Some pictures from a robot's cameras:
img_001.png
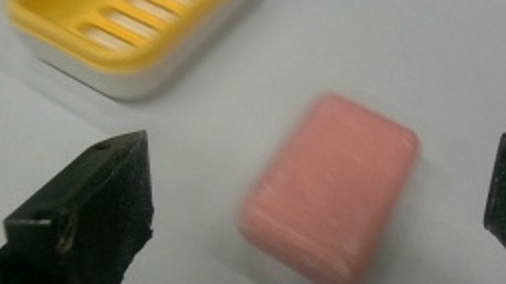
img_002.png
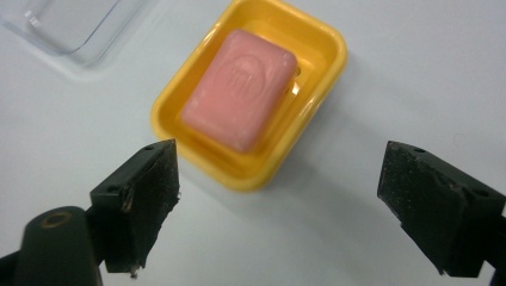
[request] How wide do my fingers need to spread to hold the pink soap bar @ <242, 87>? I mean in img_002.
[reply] About 52 mm across.
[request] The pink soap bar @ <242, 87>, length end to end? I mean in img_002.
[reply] Estimated 73 mm.
